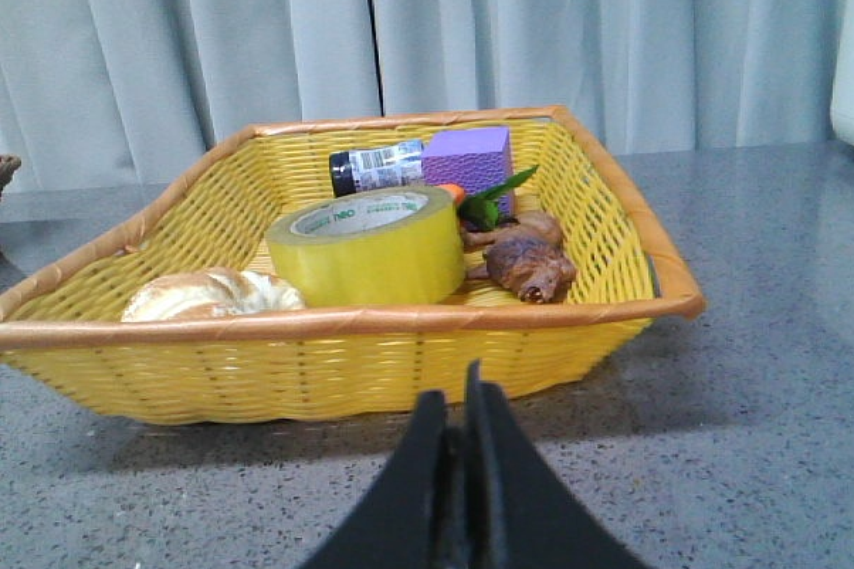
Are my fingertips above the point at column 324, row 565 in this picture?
Yes.
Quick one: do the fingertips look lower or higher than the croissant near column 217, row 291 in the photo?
In the photo, the fingertips appear lower than the croissant near column 217, row 291.
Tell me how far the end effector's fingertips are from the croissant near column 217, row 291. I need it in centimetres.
It's 23.1 cm.
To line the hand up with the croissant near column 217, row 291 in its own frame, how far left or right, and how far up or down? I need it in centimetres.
Move 11.0 cm left and 5.9 cm down.
